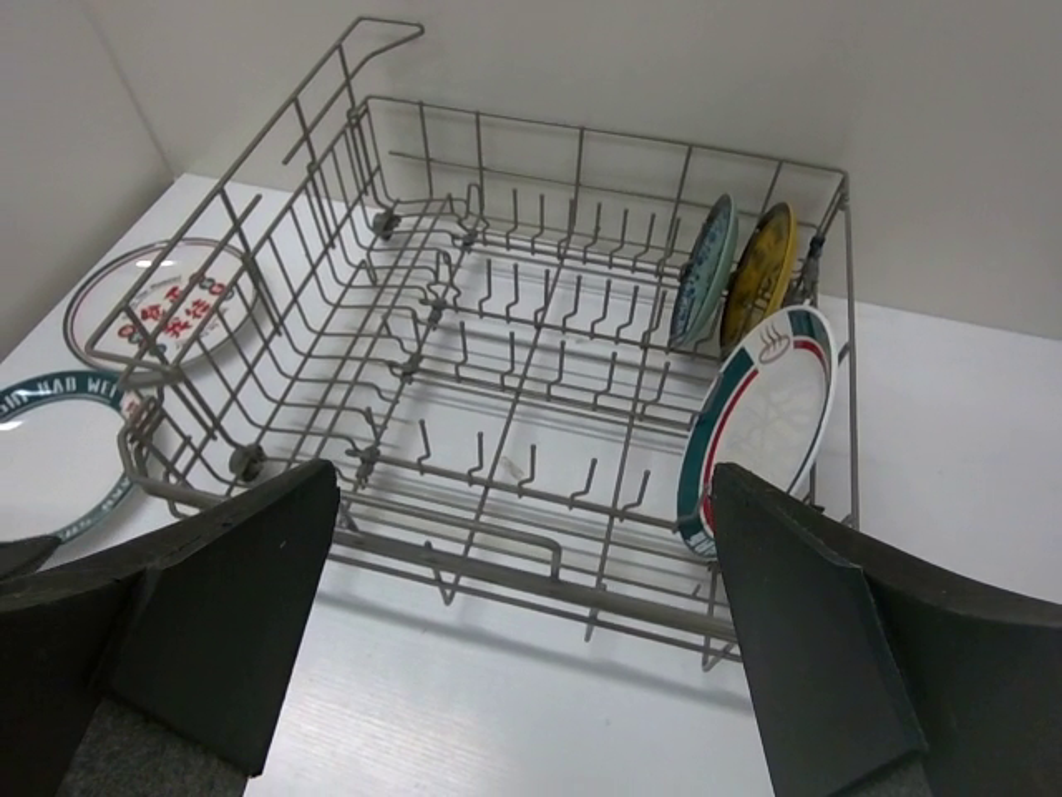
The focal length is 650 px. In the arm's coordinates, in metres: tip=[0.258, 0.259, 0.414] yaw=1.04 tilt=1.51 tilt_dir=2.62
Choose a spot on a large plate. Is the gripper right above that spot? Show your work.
Large plate: at (769, 402)
Spot straight below the gripper: (550, 749)
Error right in the picture: about 0.170 m
Error up in the picture: about 0.225 m
Picture right, in the arm's axes = (cos(yaw), sin(yaw)) = (cos(1.04), sin(1.04)) = (0.506, 0.862)
Picture up, in the arm's axes = (-sin(yaw), cos(yaw)) = (-0.862, 0.506)
Move = error right * picture right + error up * picture up = 0.170 * (0.506, 0.862) + 0.225 * (-0.862, 0.506) = (-0.108, 0.260) m
Goal = tip + move = (0.258, 0.259) + (-0.108, 0.260) = (0.150, 0.519) m
Distance to move = sqrt((-0.108)^2 + 0.260^2) = 0.282 m
Lined up (within 0.02 m)? 0.282 >= 0.02, so no
